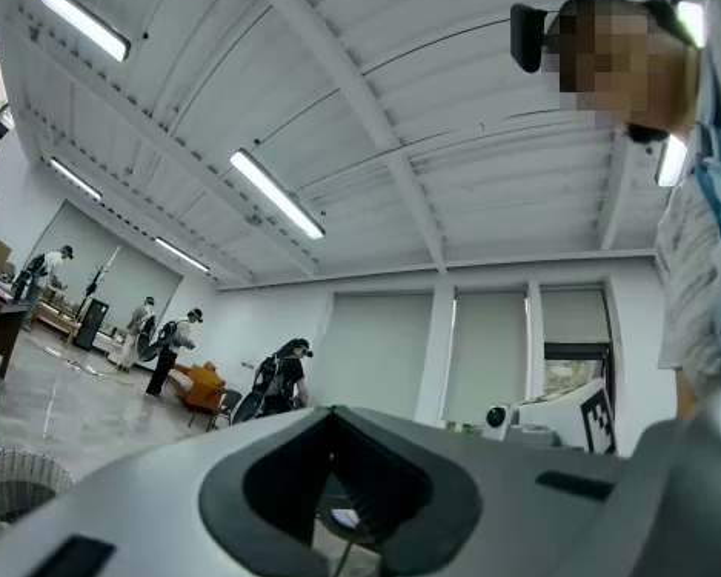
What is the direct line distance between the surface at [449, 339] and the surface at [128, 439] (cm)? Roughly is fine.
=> 346
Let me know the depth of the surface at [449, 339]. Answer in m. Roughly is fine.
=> 2.52
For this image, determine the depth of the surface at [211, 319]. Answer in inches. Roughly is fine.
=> 203
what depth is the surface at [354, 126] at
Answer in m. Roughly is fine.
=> 1.65
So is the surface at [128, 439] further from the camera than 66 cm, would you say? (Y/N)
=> Y.
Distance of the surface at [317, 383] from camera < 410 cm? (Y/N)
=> Y.
